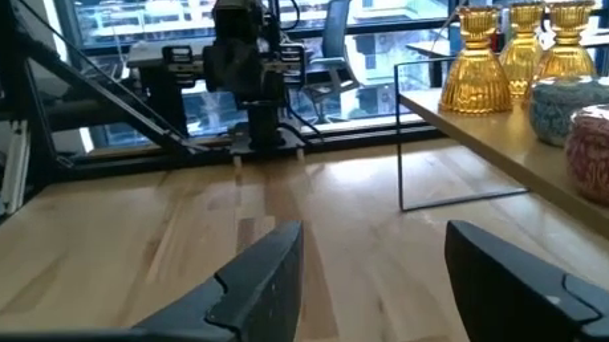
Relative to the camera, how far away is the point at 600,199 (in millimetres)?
194

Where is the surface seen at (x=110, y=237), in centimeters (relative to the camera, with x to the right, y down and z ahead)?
(-23.5, 8.2, 54.4)

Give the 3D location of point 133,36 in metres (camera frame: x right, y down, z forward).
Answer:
(-1.319, -1.047, 3.421)

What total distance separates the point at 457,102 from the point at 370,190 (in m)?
0.238

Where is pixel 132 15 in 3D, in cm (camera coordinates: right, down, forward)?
(-130.9, -119.3, 336.2)

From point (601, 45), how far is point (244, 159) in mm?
2767

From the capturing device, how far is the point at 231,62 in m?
0.576

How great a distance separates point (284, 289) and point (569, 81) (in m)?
0.280

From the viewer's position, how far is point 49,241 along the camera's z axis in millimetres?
550

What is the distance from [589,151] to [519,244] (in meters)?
0.272

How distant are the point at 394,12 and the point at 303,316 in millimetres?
3673

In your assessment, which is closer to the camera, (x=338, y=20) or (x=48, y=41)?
(x=48, y=41)

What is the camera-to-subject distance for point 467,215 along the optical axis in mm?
505

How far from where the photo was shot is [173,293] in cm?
42.2

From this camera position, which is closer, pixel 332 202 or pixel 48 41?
pixel 332 202

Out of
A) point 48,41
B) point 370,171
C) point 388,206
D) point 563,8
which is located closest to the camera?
point 563,8

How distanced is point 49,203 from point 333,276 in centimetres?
47.9

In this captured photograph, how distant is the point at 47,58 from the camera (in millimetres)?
688

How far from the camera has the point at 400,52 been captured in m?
3.664

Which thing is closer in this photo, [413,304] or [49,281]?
[413,304]

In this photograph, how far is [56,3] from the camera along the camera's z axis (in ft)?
10.908

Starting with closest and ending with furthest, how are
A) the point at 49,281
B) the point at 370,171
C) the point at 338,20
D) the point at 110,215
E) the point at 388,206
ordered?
the point at 49,281 → the point at 388,206 → the point at 110,215 → the point at 370,171 → the point at 338,20

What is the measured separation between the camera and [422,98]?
0.447 meters
